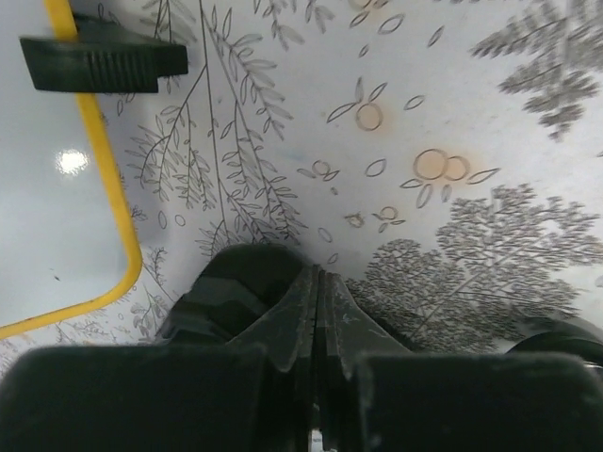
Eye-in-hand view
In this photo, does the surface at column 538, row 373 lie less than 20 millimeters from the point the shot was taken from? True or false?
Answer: False.
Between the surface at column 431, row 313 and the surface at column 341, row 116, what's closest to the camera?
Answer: surface at column 341, row 116
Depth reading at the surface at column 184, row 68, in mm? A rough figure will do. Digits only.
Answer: 126
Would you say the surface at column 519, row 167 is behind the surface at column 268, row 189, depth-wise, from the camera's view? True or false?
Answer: False.
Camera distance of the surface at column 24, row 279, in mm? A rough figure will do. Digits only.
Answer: 157
